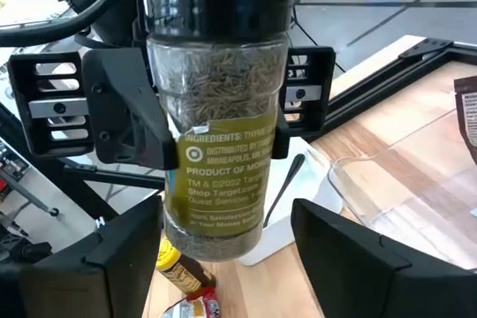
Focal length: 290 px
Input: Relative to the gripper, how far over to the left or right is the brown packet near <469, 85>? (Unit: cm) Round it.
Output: Right 26cm
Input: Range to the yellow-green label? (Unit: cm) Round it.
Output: 10cm
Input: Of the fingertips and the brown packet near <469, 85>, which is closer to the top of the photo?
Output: The brown packet near <469, 85>
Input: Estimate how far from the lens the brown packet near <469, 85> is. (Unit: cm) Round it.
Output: 29cm
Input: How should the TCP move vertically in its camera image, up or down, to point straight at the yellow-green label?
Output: Up
